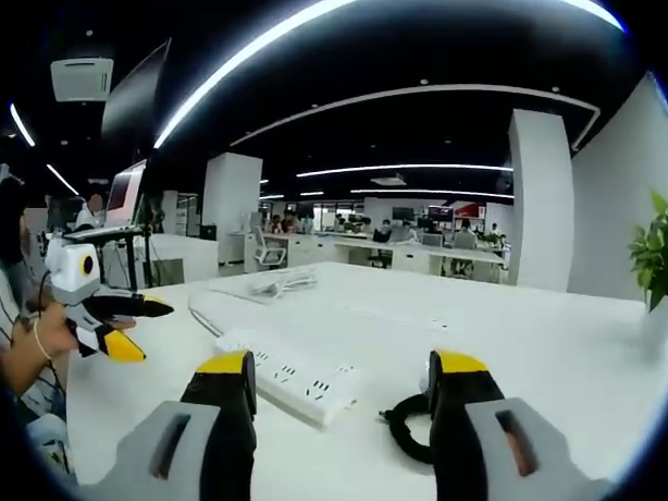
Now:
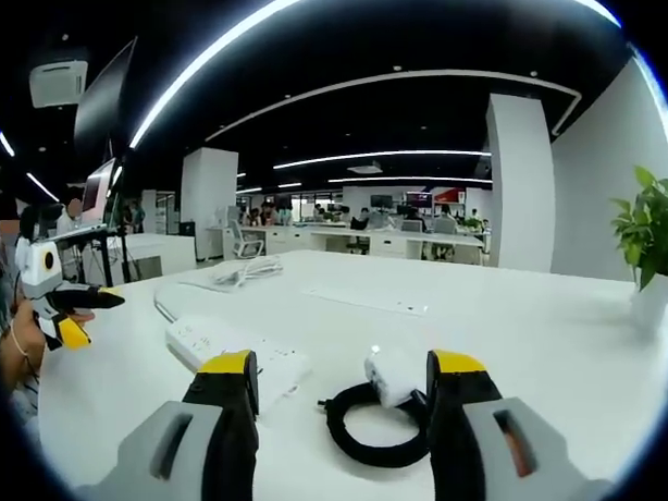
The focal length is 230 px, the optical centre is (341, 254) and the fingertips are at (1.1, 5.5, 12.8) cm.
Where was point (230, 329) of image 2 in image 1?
[279, 343]
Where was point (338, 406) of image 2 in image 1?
[398, 416]
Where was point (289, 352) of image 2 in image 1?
[349, 368]
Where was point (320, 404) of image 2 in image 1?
[381, 415]
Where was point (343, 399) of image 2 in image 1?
[401, 409]
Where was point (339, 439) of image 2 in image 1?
[405, 443]
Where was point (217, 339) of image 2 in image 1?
[275, 354]
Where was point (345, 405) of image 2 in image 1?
[403, 414]
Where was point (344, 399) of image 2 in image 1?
[402, 409]
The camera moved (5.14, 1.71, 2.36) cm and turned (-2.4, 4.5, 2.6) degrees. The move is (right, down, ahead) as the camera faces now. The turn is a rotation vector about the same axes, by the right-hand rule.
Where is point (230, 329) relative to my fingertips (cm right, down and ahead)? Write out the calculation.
Match in image 1: (279, 343)
Lens distortion: too large to triangulate
Estimated depth ≈ 27.6 cm
Right of the camera ≈ -15.3 cm
Down from the camera ≈ 10.2 cm
Offset = (right, down, depth) - fingertips = (-15.3, 10.2, 27.6) - (1.1, 5.5, 12.8) = (-16.4, 4.7, 14.8) cm
Between the fingers? no
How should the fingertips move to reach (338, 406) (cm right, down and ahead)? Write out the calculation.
Match in image 1: (398, 416)
Lens distortion: too large to triangulate
Estimated depth ≈ 16.6 cm
Right of the camera ≈ -0.3 cm
Down from the camera ≈ 13.1 cm
Offset = (right, down, depth) - fingertips = (-0.3, 13.1, 16.6) - (1.1, 5.5, 12.8) = (-1.4, 7.6, 3.8) cm
Between the fingers? no
